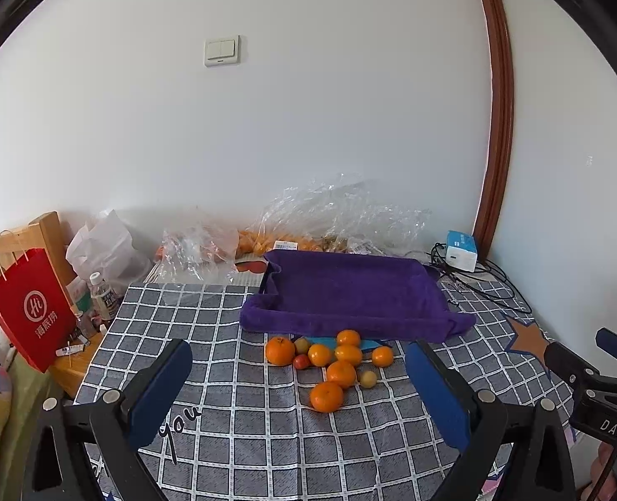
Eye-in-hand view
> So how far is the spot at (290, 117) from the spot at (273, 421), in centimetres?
61.6
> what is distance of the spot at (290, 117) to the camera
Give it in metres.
0.567
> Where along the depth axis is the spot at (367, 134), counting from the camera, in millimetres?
600
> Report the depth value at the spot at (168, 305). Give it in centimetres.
41.9
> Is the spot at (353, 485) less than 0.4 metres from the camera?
Yep
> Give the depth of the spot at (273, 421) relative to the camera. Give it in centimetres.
25.1
